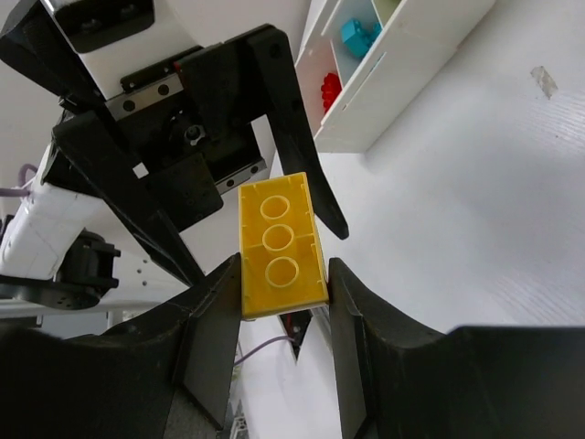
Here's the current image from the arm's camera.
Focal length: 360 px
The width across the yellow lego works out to 31 mm.
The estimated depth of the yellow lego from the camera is 133 mm.
